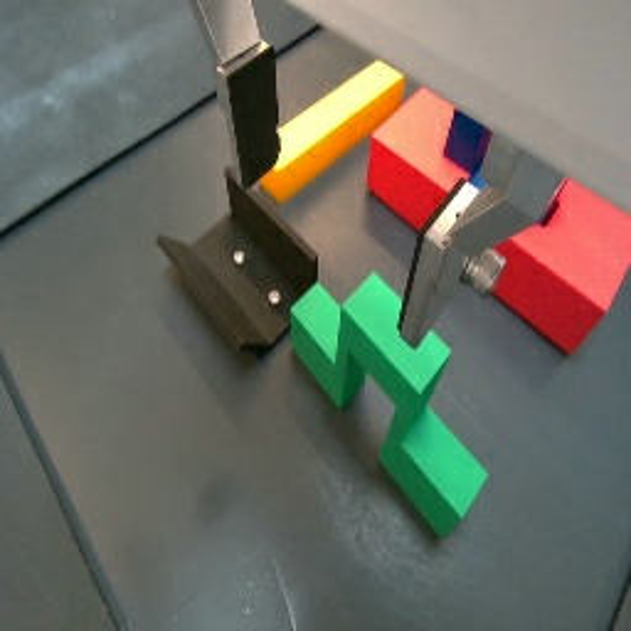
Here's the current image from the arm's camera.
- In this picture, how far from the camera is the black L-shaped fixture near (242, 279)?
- Approx. 362 mm
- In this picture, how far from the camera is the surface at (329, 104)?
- Approx. 428 mm
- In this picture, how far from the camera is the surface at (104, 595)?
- Approx. 254 mm
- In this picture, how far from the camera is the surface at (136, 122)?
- Approx. 448 mm
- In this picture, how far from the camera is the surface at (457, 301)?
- Approx. 358 mm
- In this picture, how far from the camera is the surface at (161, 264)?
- Approx. 376 mm
